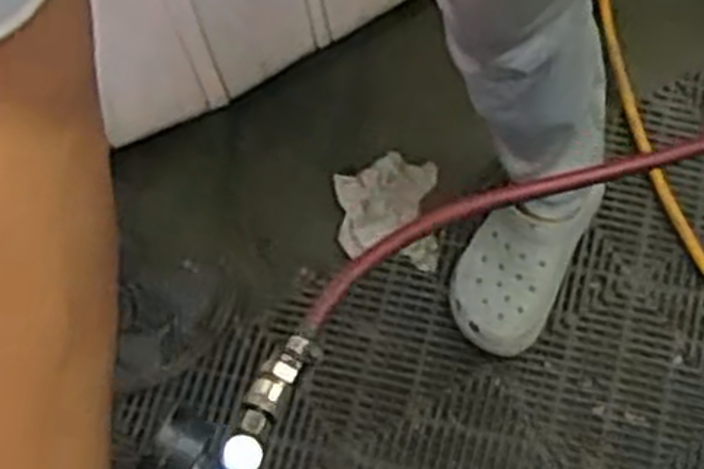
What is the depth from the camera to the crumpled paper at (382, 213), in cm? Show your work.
Edges: (428, 162), (428, 274)
True size across the view ≈ 13.7 cm
Size in the image = 274 - 162 = 112 px
Focal length ≈ 1000 px
Depth = focal length * true size / size in the image = 1000 * 13.7 / 112 = 122.3 cm
